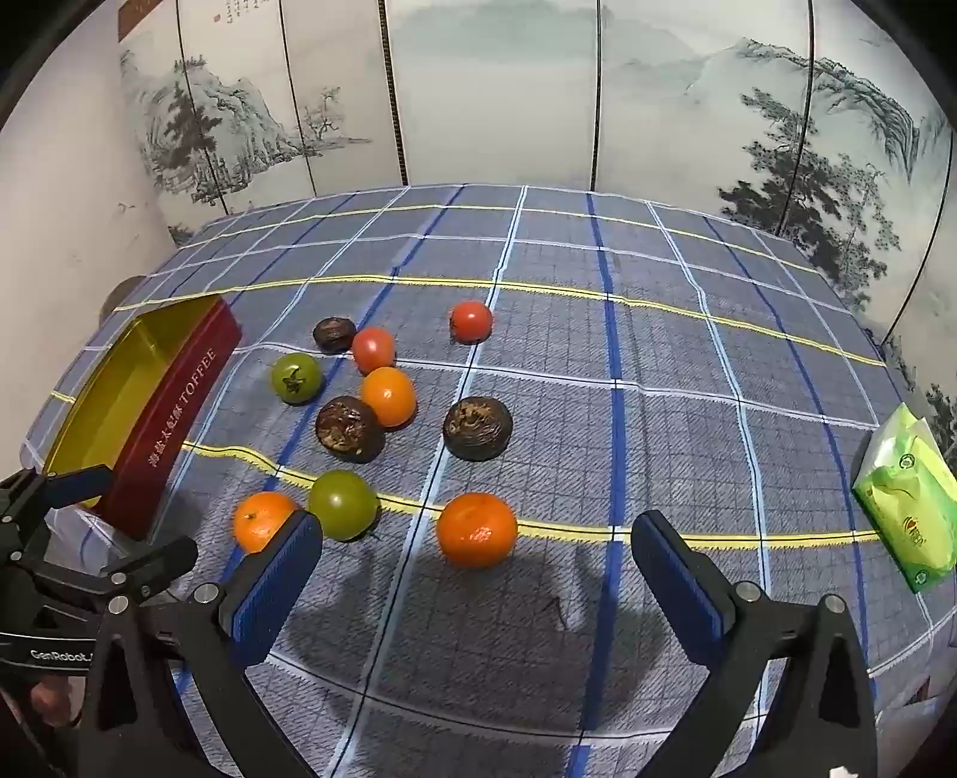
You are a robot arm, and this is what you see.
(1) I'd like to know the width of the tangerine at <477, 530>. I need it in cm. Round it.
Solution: About 4 cm.
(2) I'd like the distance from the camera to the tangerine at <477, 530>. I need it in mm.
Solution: Roughly 156 mm from the viewpoint.
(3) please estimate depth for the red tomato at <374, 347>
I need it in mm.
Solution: About 246 mm.
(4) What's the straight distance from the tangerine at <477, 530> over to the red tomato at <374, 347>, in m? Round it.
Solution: I get 0.15 m.
